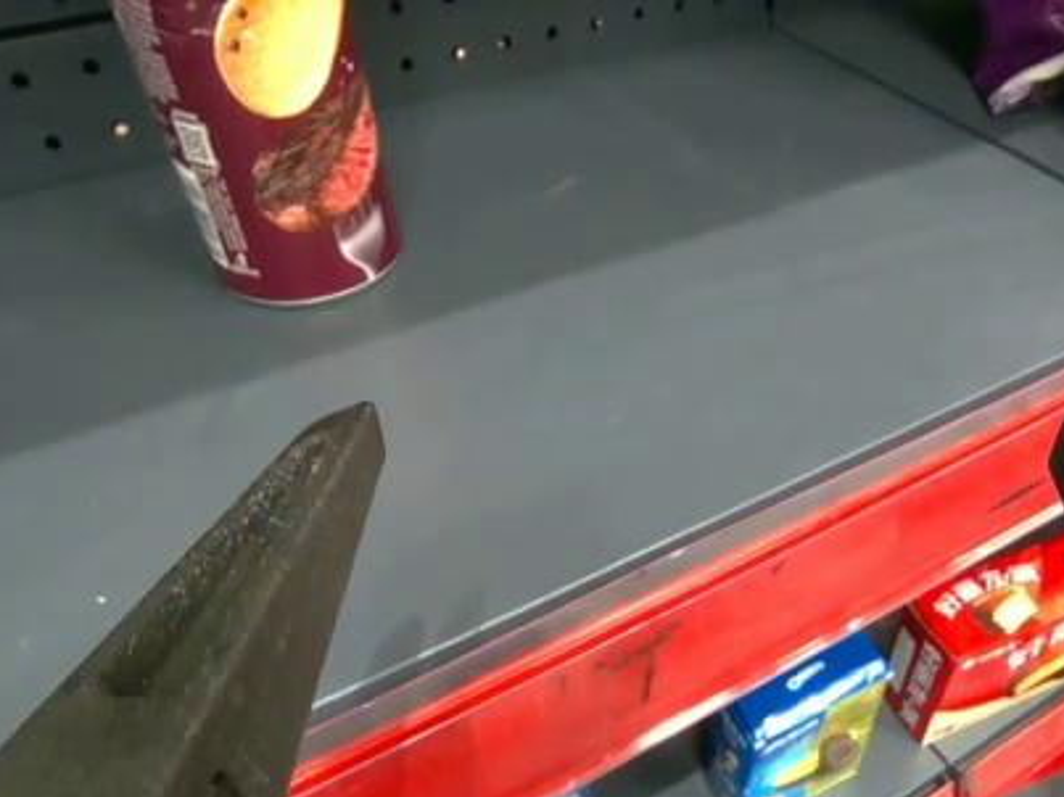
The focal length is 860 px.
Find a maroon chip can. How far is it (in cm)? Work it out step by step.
Location: (254, 80)
Endpoints: (175, 163), (373, 108)
Size in the image = √((373 - 175)² + (163 - 108)²) = 205 px
Physical size ≈ 5.8 cm
Depth = focal length × physical size / size in the image = 860 × 5.8 / 205 = 24.3 cm
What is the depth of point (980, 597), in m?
0.589
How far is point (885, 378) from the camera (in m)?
0.274
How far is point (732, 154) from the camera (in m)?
0.361
